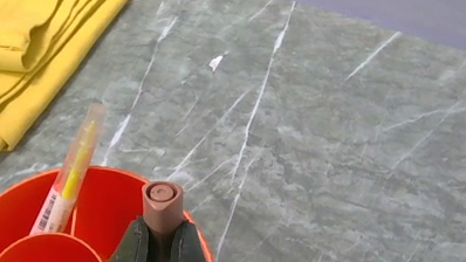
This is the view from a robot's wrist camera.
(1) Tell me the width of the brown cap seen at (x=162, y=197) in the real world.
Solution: 0.5 inches.
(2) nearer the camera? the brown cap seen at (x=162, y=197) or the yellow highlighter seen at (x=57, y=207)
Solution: The brown cap.
